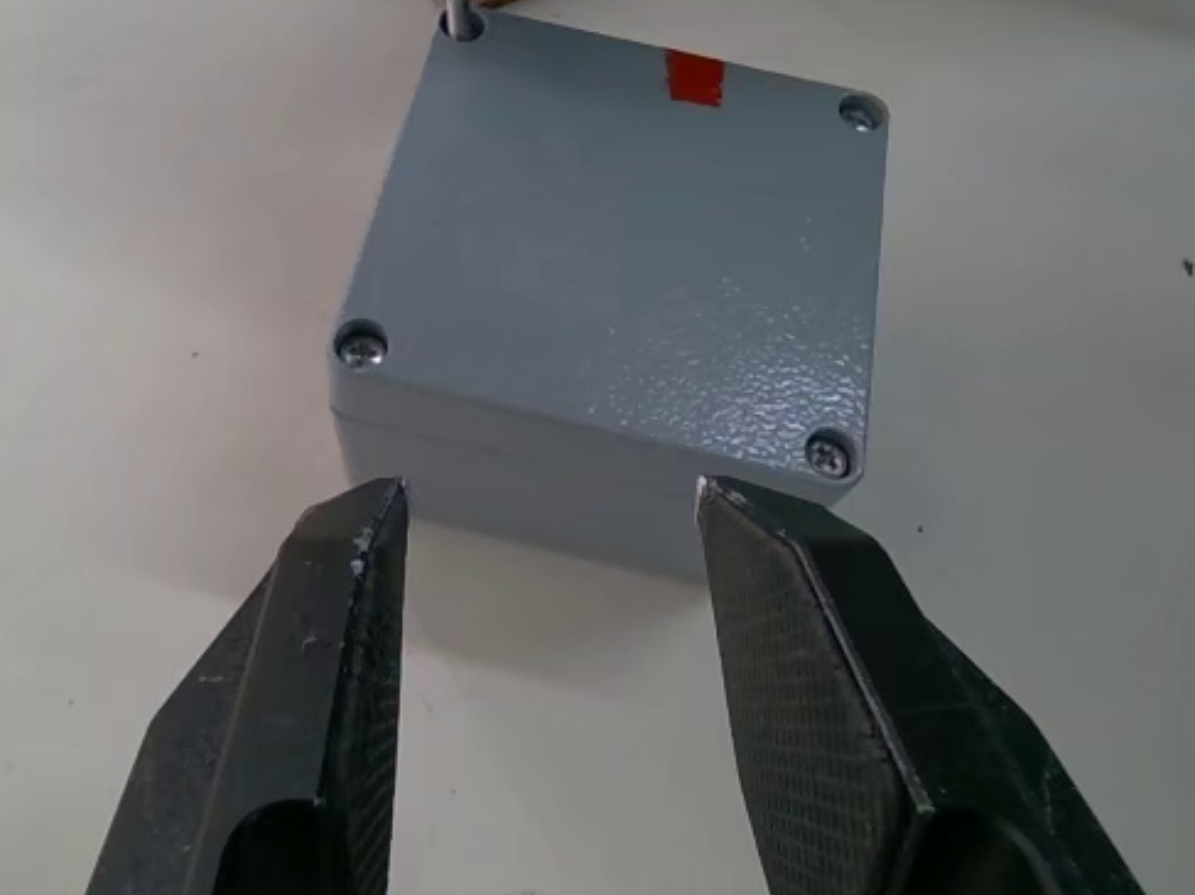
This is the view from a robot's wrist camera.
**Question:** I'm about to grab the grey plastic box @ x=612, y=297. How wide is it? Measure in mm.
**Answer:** 73 millimeters

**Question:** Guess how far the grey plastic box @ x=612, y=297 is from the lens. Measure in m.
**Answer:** 0.135 meters

